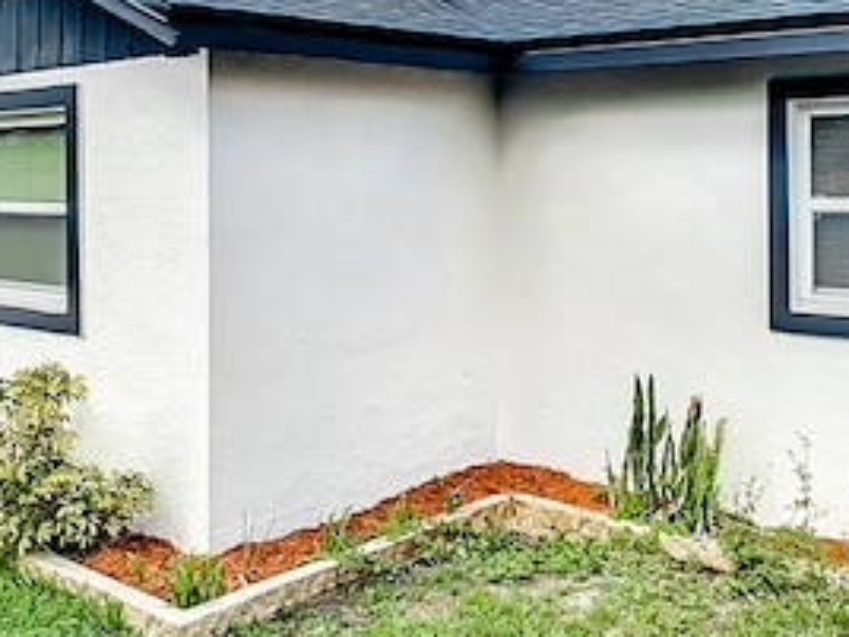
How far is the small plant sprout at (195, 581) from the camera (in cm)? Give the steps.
Opposite edges: (164, 585), (227, 585)
Physical span ≈ 30.9 cm
Span in the image = 227 - 164 = 63 px
Focal length ≈ 1030 px
Distance = focal length * physical span / span in the image = 1030 * 30.9 / 63 = 505.2 cm
